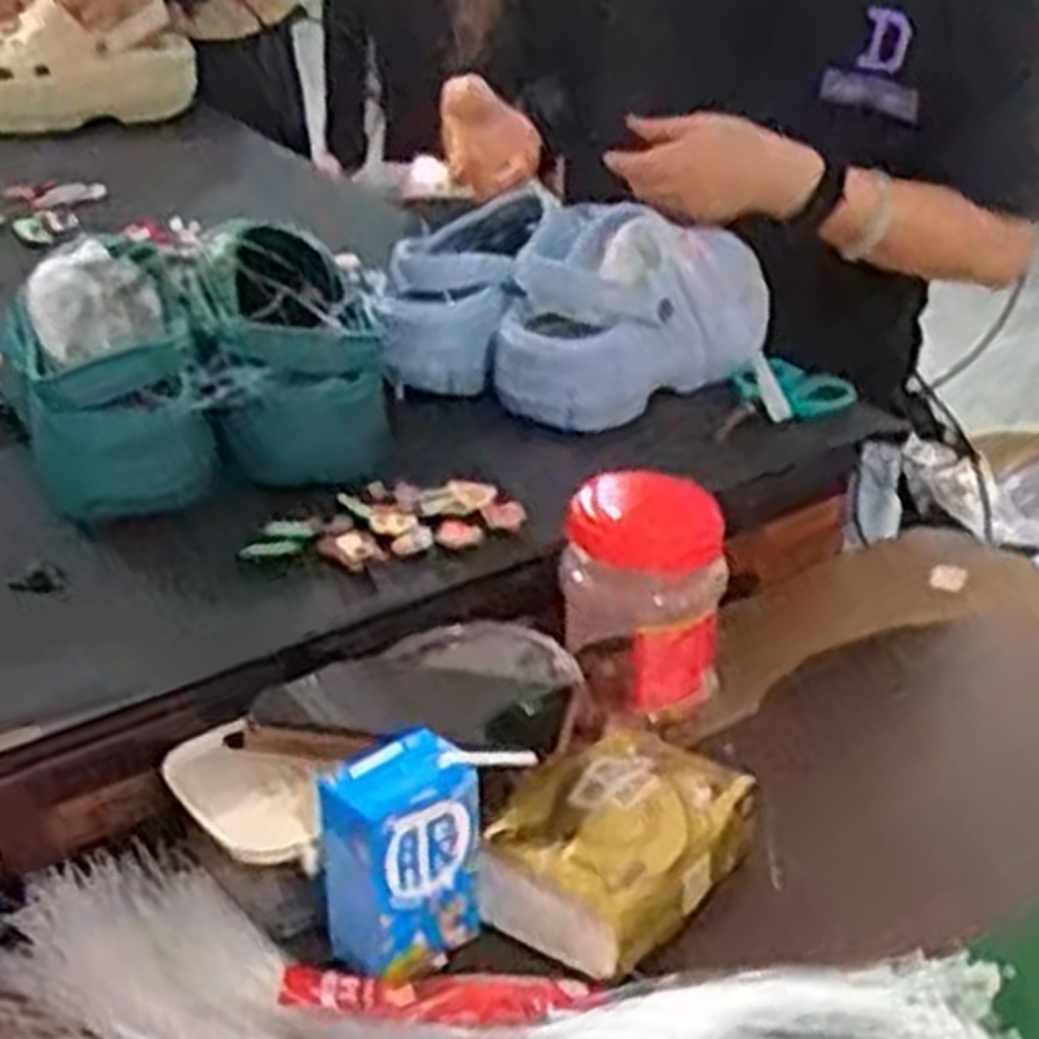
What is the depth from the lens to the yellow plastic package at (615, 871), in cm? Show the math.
Edge pixels: (667, 742), (556, 963)
Actual size parallel to the image plane ≈ 12.5 cm
Size in the image = √((667 - 556)² + (963 - 742)²) = 247 px
Focal length ≈ 1500 px
Depth = focal length × actual size / size in the image = 1500 × 12.5 / 247 = 75.9 cm
